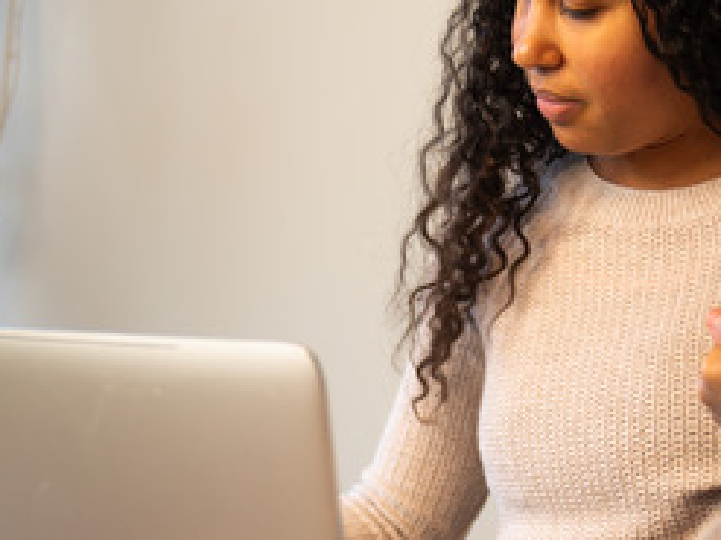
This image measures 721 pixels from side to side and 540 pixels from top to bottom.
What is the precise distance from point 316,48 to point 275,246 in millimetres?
304

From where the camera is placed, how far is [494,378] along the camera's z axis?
1611mm

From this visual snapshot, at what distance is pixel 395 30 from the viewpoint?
244 centimetres

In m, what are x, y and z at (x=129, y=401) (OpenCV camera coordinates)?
(-0.11, 0.06, 0.82)

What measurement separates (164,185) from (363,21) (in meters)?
0.51

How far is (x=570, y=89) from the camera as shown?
1.52m

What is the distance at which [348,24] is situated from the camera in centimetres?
251

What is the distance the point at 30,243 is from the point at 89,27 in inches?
15.8

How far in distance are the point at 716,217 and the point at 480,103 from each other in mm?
268

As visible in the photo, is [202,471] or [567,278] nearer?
[202,471]

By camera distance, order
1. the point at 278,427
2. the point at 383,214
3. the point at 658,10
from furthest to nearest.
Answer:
the point at 383,214, the point at 658,10, the point at 278,427

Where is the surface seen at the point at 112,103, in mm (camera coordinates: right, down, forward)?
(-405, -270, 2906)

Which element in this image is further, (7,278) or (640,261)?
(7,278)

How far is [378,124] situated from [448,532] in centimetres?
95

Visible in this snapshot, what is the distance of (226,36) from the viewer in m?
2.70

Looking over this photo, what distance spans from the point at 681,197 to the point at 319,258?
3.45 feet

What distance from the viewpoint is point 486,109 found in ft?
5.56

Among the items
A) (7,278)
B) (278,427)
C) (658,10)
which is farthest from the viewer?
(7,278)

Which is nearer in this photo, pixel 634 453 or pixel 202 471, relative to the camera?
pixel 202 471

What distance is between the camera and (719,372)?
3.95 feet

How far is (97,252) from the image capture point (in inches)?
116

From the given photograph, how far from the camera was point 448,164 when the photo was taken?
1.70 meters

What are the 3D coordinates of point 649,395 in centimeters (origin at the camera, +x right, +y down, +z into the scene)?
(25, 11, 152)
